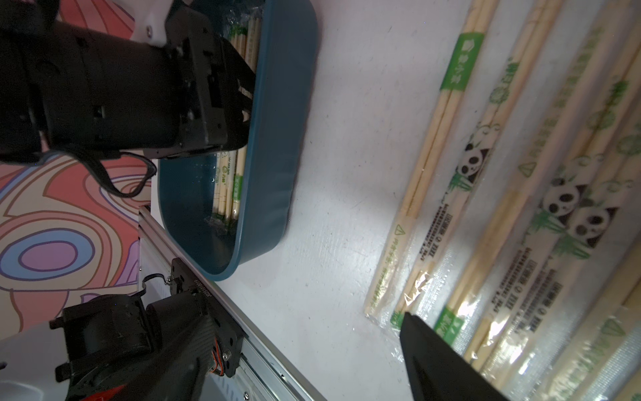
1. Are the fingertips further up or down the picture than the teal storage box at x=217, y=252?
down
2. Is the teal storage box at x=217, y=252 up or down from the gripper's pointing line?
down
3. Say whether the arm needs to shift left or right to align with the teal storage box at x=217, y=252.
left
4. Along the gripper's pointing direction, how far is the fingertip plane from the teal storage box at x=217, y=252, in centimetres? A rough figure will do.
12 cm
